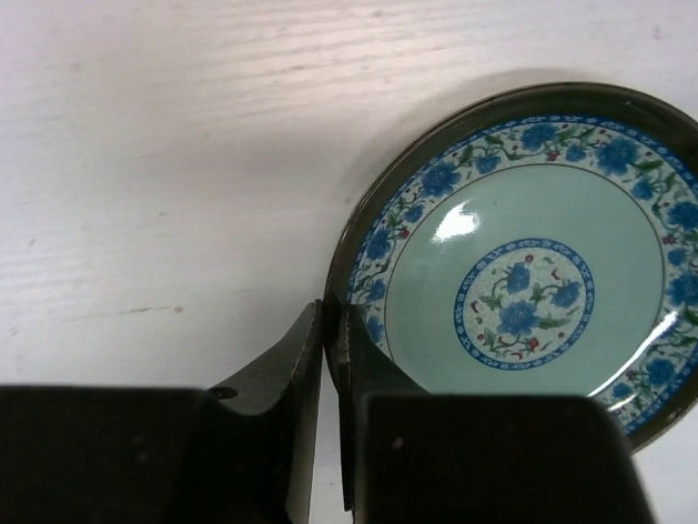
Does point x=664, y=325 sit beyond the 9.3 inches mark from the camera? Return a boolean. False
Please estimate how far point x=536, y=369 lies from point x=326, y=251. Around 3.7 inches.
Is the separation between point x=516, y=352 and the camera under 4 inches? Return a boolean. False
